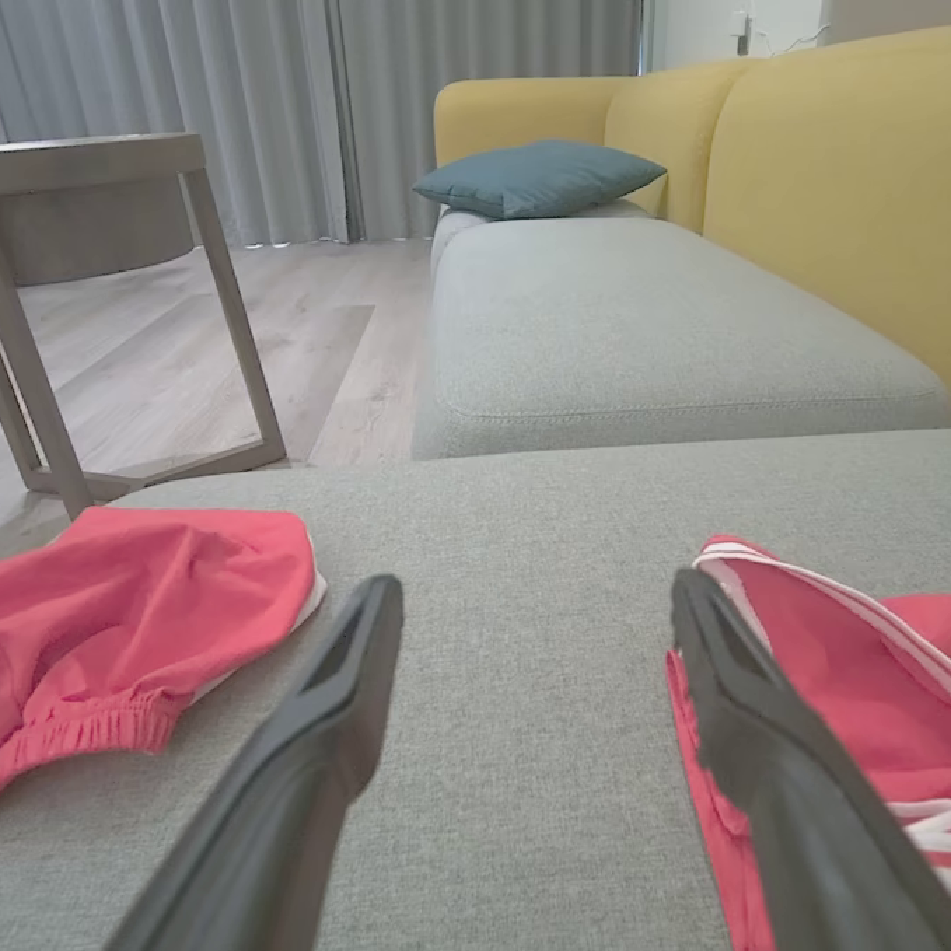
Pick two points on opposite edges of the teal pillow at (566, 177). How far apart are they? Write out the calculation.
Real size ≈ 63.8 cm
Edge pixels: (416, 184), (662, 174)
Size in the image = sqrt((662 - 416)^2 + (184 - 174)^2) = 246 px
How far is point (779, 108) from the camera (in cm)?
117.0
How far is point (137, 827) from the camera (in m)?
0.24
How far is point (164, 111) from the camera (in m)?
3.15
